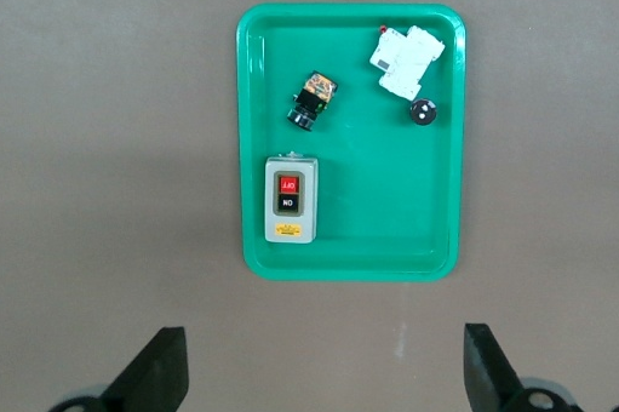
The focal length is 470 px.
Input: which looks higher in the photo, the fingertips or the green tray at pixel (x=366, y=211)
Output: The green tray at pixel (x=366, y=211).
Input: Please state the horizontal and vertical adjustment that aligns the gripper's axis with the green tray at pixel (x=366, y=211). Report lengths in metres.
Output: Right 0.02 m / down 0.04 m.
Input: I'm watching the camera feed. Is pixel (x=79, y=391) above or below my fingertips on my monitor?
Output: Below.
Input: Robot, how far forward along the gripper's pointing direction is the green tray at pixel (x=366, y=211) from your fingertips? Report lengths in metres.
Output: 0.43 m.
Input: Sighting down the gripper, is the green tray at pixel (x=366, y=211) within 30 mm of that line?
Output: No.
